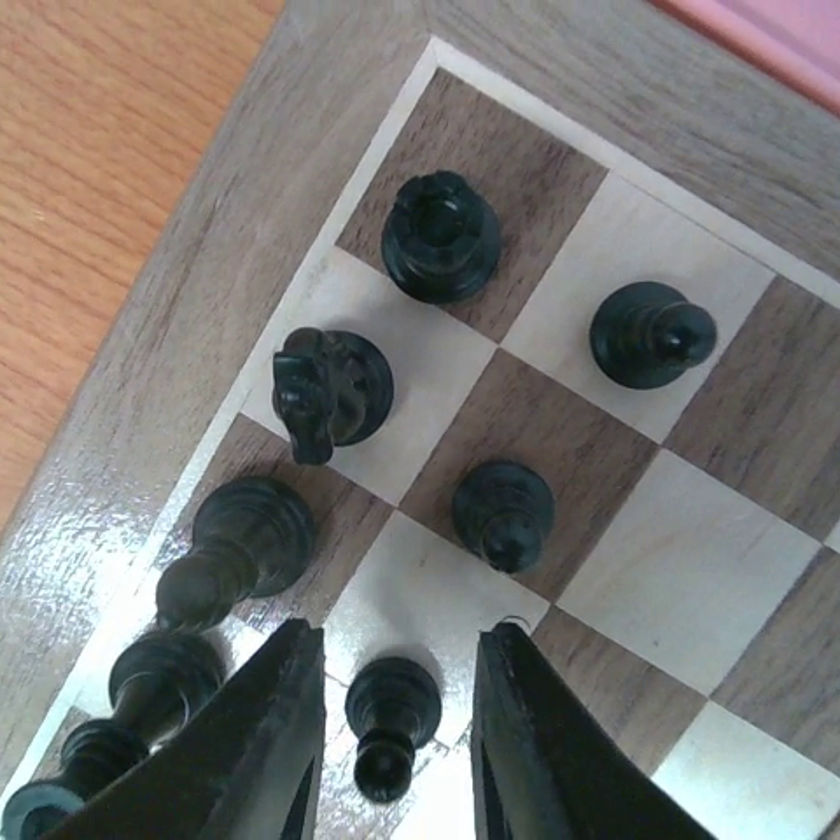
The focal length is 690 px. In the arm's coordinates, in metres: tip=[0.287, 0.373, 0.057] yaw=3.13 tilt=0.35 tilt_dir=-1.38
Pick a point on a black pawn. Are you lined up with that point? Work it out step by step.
Black pawn: pixel (651, 333)
Spot straight below the gripper: (414, 614)
Error right in the picture ≈ 0.030 m
Error up in the picture ≈ 0.045 m
Picture right, in the arm's axes = (cos(yaw), sin(yaw)) = (cos(3.13), sin(3.13)) = (-1.000, 0.012)
Picture up, in the arm's axes = (-sin(yaw), cos(yaw)) = (-0.012, -1.000)
Move = error right × picture right + error up × picture up = 0.030 × (-1.000, 0.012) + 0.045 × (-0.012, -1.000) = (-0.031, -0.045) m
Goal = tip + move = (0.287, 0.373) + (-0.031, -0.045) = (0.256, 0.328) m
Length of the move = √((-0.031)² + (-0.045)²) = 0.055 m
Lined up (within 0.02 m)? 0.055 ≥ 0.02, so no
